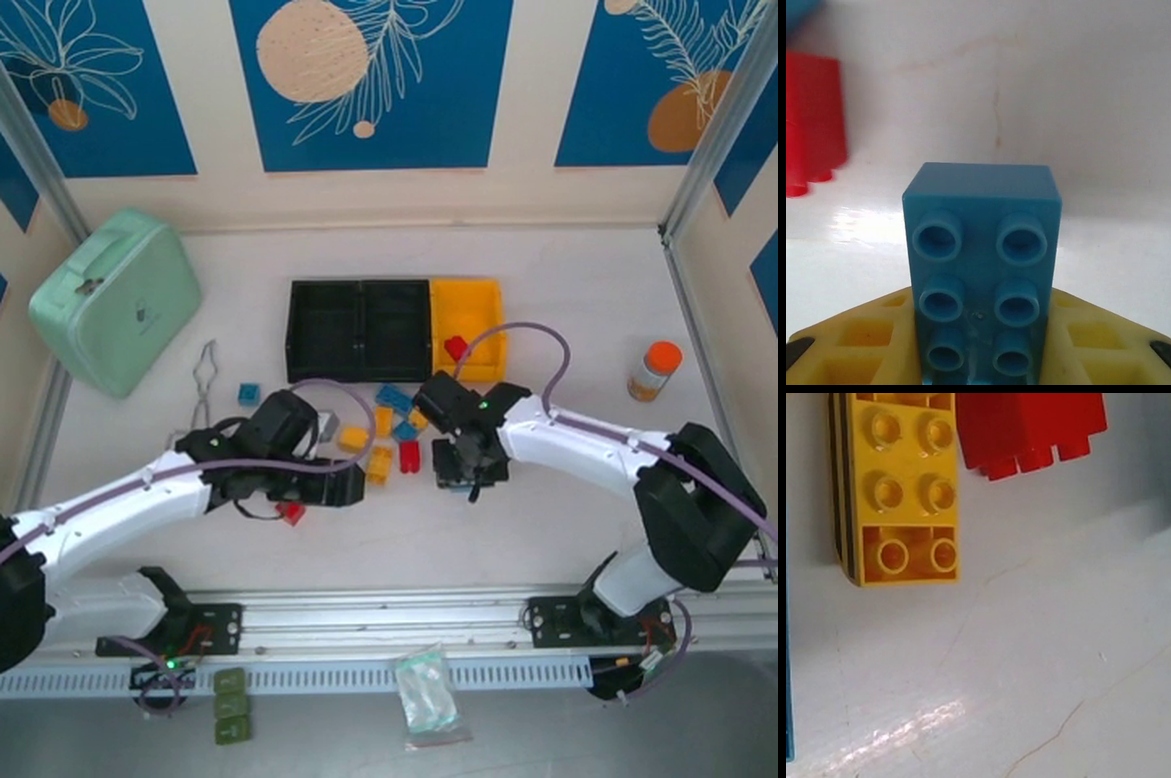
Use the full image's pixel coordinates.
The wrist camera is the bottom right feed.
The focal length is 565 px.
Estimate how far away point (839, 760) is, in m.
0.174
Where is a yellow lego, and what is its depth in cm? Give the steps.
Pixel: (898, 462)
Edges: (831, 459), (958, 459)
Apparent span = 958 - 831 = 127 px
True span ~ 3.5 cm
Depth = focal length * true span / apparent span = 565 * 3.5 / 127 = 15.6 cm
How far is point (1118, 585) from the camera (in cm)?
22.2
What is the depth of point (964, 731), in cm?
19.5
